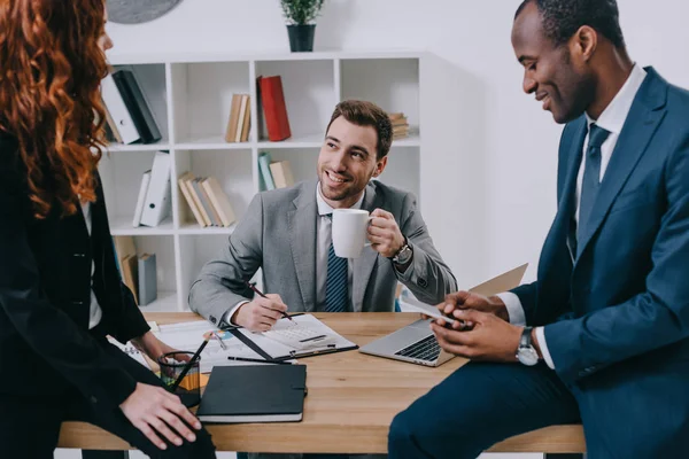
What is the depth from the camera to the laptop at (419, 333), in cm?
179.0
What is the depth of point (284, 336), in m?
1.797
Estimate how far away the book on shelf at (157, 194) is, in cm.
375.8
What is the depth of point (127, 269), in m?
3.898
